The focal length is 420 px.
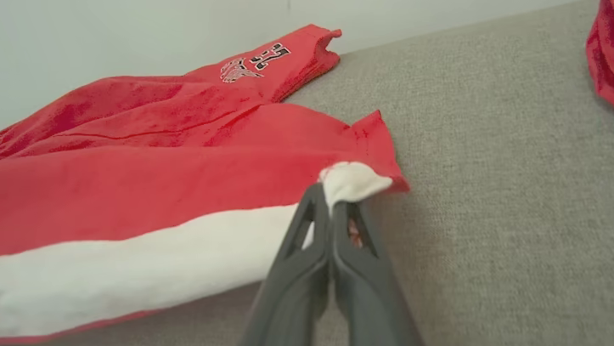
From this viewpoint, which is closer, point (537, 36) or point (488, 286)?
point (488, 286)

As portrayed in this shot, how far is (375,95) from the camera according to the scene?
9.75 inches

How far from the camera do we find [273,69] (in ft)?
1.002

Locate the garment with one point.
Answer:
(100, 219)

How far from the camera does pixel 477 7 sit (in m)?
0.418

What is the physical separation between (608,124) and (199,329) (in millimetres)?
190

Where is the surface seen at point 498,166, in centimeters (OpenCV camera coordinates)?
(8.2, -0.3, 17.2)

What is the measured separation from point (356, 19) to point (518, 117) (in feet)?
1.034

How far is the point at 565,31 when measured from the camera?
8.89 inches

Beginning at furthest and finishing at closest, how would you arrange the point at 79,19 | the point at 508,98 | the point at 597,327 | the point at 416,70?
the point at 79,19, the point at 416,70, the point at 508,98, the point at 597,327

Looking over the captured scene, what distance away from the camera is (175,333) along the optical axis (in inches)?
7.00

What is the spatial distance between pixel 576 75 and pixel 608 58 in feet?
0.079

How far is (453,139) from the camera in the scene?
19.3 centimetres

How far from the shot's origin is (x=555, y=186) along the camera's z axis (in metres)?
0.156

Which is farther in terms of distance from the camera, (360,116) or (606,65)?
(360,116)

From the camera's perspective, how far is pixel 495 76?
0.219 m

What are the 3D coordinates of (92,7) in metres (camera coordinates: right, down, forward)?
(-0.269, -0.209, 0.535)

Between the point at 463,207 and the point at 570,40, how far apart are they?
0.133m
